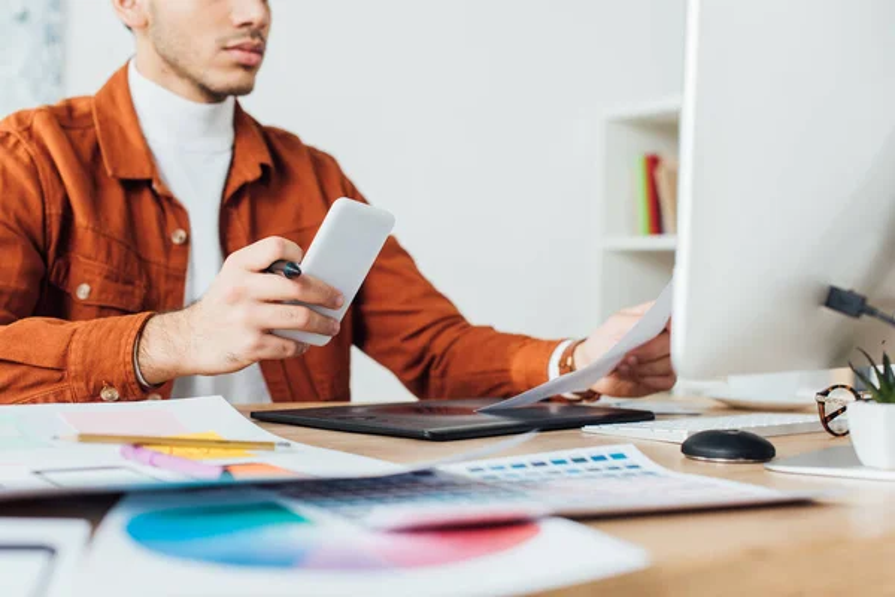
how long the white smartphone in real life
[metres] Reply in plain English.
The longest side of the white smartphone is approximately 0.13 m.
What's the z-distance of the pencil from the camera (metres)? Reply in plain English.
The pencil has a depth from the camera of 1.06 m.
